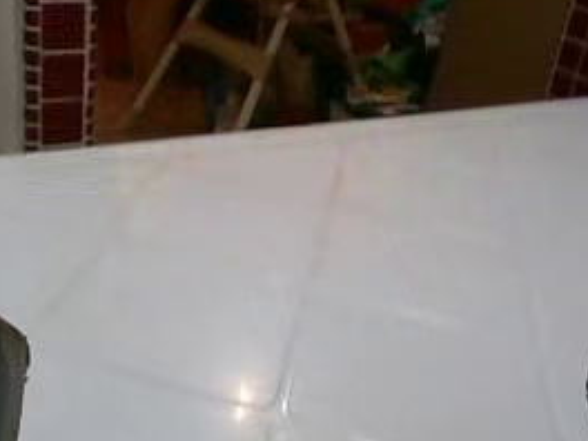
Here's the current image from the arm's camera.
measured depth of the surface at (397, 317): 43.5 centimetres
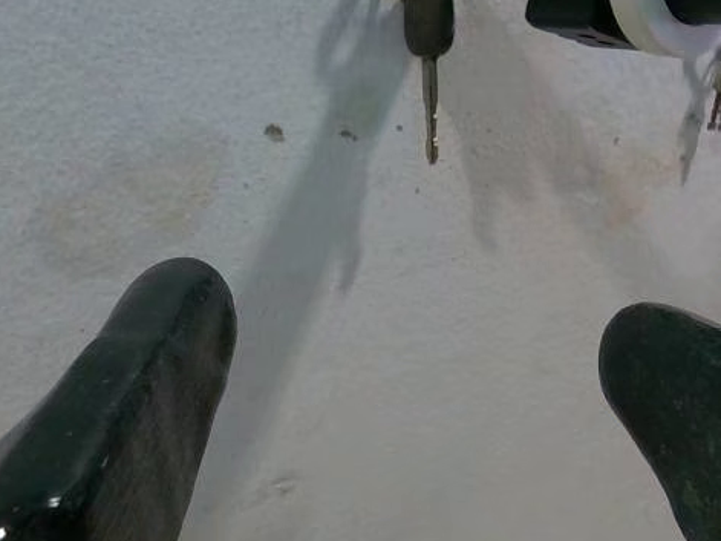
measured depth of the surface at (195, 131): 23.5 centimetres
